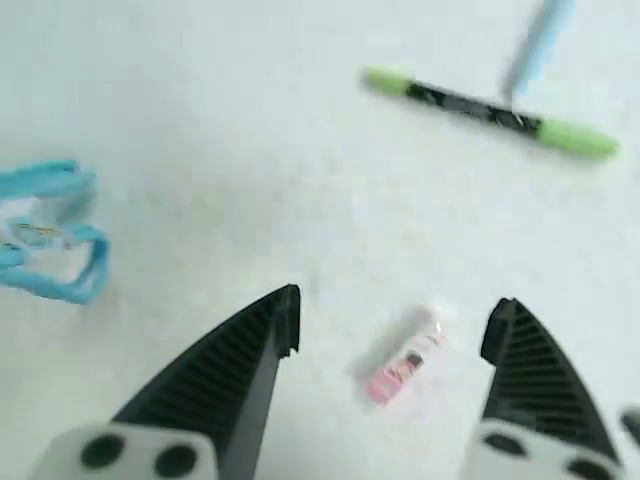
Operator: Which one's nearer, the pale blue pen at 539,39 or the spot at 105,75?
Robot: pale blue pen at 539,39
Operator: Which one's nearer, the spot at 336,290 or the spot at 233,329?
Robot: spot at 233,329
Operator: Along the viewing direction, how far away is the spot at 151,228 (millimeters)? Leave out the unit.
Robot: 296
Operator: Is the separation between the spot at 185,80 and the camera under 200 mm? (Y/N)
Robot: N
Operator: What's the z-distance of the spot at 50,206 from the camera (millimeters)? Leave out the unit.
Robot: 309
Operator: How far away from the viewer does the spot at 192,54 sit (millimeters)? Leave out the unit.
Robot: 305
Operator: So how far is the pale blue pen at 539,39 from the spot at 185,80 (millimeters)? Leave out the unit.
Robot: 222
